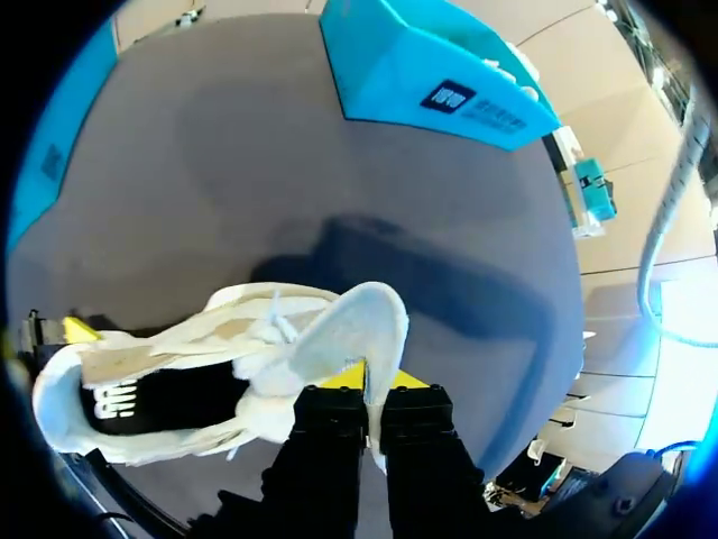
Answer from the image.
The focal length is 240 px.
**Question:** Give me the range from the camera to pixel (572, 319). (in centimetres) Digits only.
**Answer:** 46.7

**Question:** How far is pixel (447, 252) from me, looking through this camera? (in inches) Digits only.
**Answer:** 10.6

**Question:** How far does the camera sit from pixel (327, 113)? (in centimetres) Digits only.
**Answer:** 21.9

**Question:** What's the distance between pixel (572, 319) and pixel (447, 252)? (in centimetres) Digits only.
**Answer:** 51.4

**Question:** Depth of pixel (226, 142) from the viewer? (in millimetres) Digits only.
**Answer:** 171

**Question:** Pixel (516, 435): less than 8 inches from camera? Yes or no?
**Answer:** no

